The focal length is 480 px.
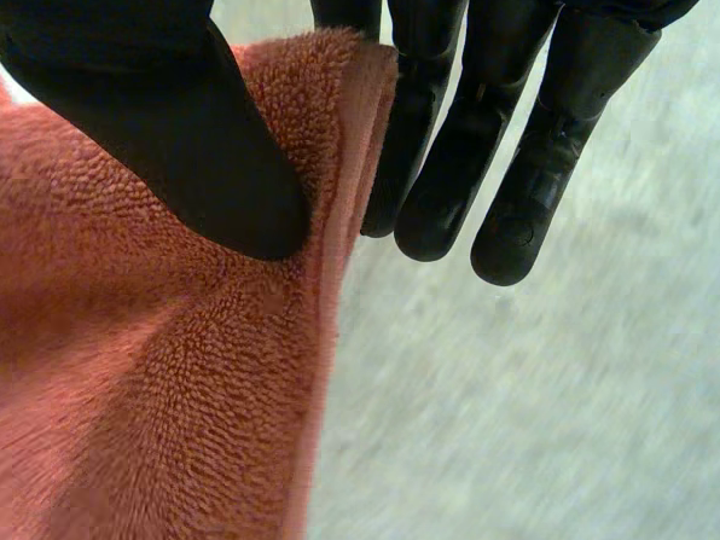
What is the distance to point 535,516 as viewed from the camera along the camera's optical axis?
21.57 inches

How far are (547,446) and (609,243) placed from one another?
259 mm

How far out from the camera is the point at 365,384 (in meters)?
0.617

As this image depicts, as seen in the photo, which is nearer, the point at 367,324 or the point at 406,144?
the point at 406,144

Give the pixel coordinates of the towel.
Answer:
[131, 385]

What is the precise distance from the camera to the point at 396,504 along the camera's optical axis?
58.0 cm

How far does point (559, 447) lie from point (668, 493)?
0.393 feet

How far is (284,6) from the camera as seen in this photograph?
75.9cm

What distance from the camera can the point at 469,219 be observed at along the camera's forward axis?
634 mm

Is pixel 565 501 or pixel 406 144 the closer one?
pixel 406 144

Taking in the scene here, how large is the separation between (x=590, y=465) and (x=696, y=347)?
185 millimetres

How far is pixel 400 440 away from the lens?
0.595 meters

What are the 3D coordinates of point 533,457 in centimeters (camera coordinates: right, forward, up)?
(20.5, 56.1, -22.2)

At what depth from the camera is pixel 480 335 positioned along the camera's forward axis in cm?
60.0

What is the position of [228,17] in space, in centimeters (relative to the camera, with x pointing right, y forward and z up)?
(-21.6, 77.8, 41.6)

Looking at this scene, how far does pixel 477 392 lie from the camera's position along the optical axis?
1.929 feet

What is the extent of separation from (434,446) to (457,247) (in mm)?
254
